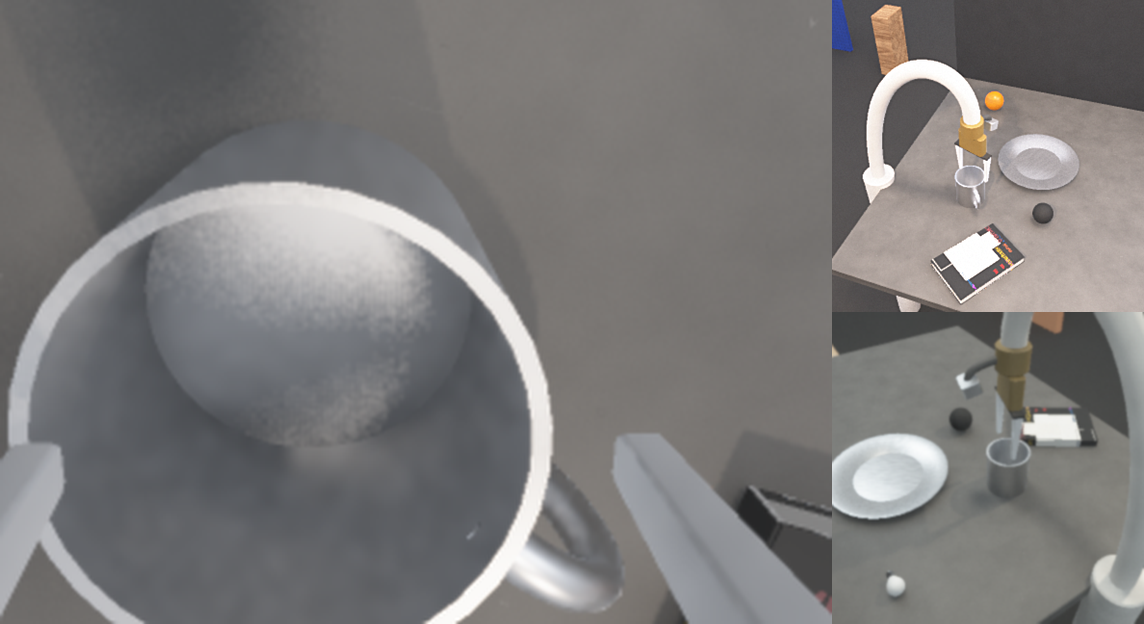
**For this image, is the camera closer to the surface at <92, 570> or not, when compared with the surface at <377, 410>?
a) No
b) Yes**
b)

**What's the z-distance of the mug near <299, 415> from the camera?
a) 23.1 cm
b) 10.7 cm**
a)

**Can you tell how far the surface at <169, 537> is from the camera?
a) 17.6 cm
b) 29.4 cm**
a)

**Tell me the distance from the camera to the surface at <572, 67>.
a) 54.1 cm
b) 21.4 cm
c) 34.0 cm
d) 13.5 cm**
b)

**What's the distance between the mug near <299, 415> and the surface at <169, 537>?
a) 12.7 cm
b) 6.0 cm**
b)

